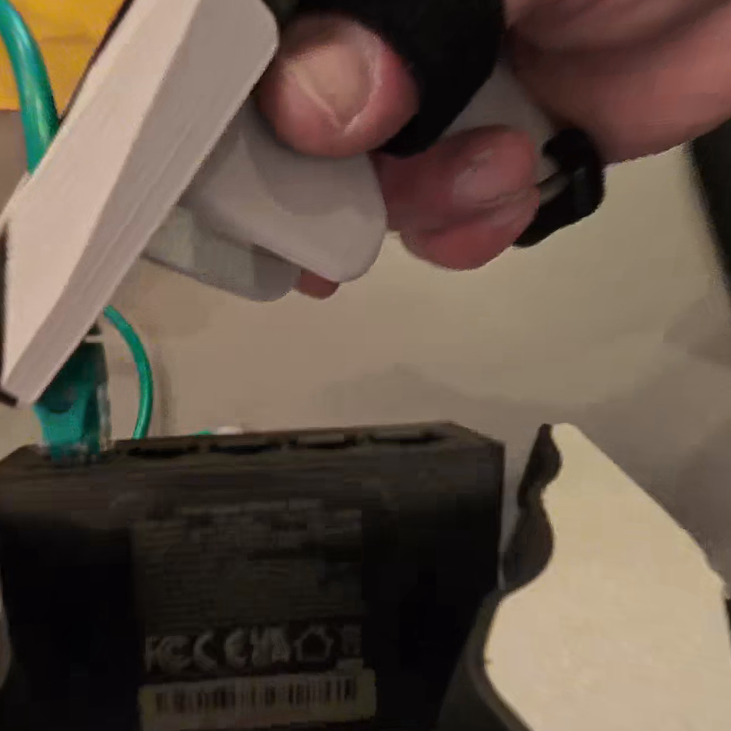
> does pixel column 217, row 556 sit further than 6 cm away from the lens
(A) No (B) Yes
B
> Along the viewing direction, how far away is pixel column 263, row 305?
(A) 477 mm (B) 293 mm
B
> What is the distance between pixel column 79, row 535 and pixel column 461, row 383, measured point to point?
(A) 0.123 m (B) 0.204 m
B
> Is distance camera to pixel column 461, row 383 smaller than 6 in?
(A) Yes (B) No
B
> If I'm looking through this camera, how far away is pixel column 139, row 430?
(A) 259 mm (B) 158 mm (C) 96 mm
A
